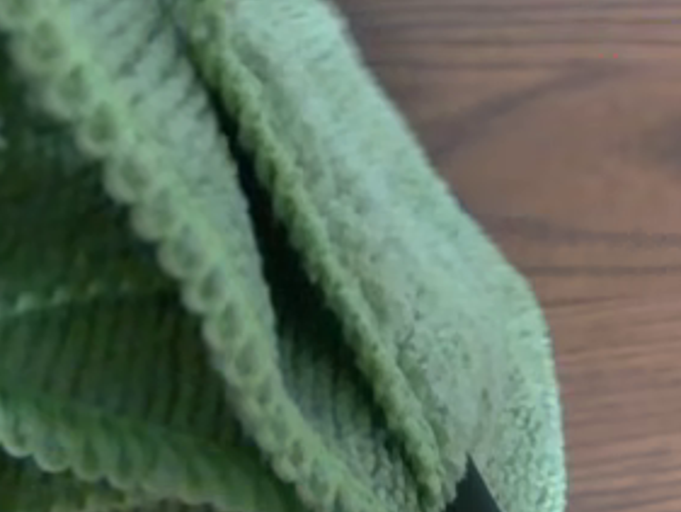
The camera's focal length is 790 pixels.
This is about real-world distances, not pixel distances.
The distance of pixel [401, 23] from pixel [662, 251] is about 14.5 centimeters.
Straight-line distance, pixel [548, 173] to pixel [485, 503]: 26.4 centimeters.
The real-world distance between pixel [524, 207] and pixel [430, 88] is approximately 6.3 centimeters.
From the camera's viewpoint, the closer of pixel [485, 503] and pixel [401, 23] is pixel [485, 503].
The camera sees pixel [548, 173] at a depth of 32.1 centimeters.
